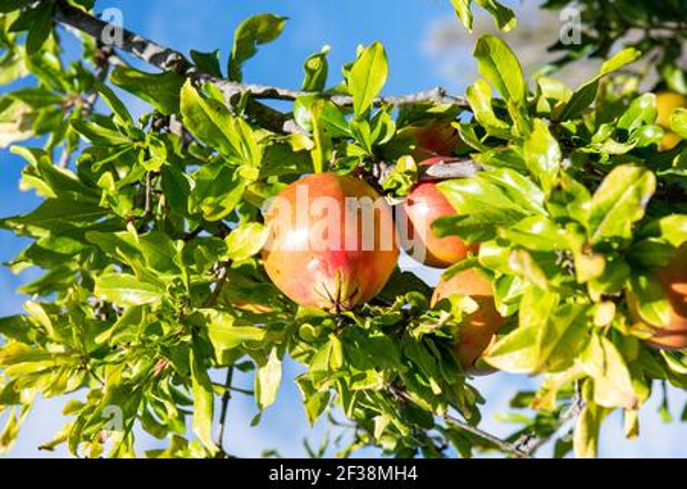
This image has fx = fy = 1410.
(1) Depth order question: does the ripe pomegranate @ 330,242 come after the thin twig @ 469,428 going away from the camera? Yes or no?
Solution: No
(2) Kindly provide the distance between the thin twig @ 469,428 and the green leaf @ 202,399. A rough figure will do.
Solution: About 19 cm
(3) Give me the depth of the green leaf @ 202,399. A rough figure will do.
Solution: About 83 cm
